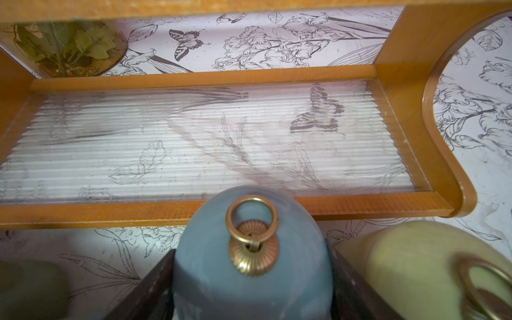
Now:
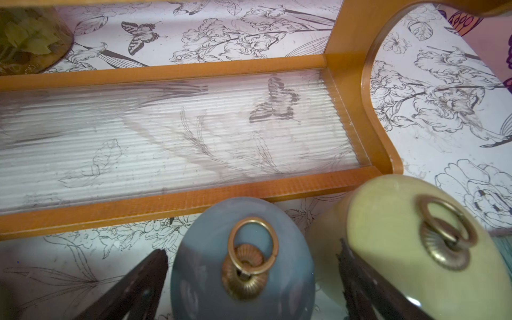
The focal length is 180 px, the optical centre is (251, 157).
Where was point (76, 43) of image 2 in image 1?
[129, 49]
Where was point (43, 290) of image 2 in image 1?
[92, 279]
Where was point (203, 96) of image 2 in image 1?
[244, 103]
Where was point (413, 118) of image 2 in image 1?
[480, 138]
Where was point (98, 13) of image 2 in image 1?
[149, 21]
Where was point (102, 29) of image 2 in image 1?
[152, 36]
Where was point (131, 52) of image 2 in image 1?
[177, 58]
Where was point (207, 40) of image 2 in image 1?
[248, 48]
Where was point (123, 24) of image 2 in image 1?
[171, 31]
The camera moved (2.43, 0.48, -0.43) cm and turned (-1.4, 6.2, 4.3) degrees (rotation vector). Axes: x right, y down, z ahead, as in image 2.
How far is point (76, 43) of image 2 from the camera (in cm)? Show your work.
Match in image 1: (129, 49)
Lens distortion: small, but non-square pixels can throw off triangulation
Depth by eye ≈ 29.8 cm
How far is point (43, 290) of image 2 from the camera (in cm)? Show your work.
Match in image 1: (92, 279)
Lens distortion: small, but non-square pixels can throw off triangulation
Depth by eye ≈ 15.0 cm
